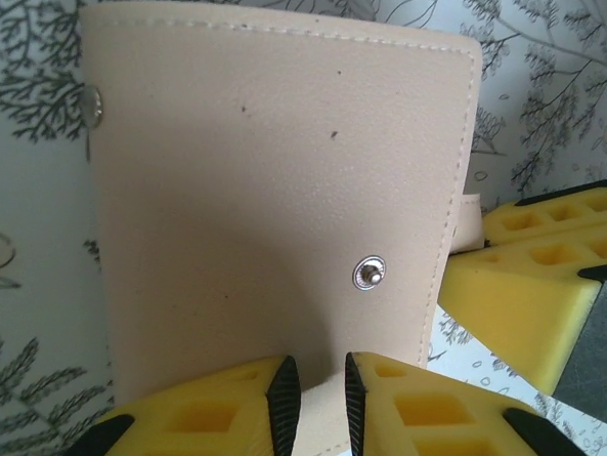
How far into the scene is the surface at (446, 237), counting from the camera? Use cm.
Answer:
9.9 centimeters
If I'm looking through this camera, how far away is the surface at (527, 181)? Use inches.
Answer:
5.8 inches
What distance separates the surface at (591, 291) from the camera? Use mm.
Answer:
88 millimeters
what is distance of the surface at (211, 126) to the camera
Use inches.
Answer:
2.7 inches
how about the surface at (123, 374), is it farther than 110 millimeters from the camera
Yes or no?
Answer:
no
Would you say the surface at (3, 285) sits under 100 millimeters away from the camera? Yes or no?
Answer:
yes
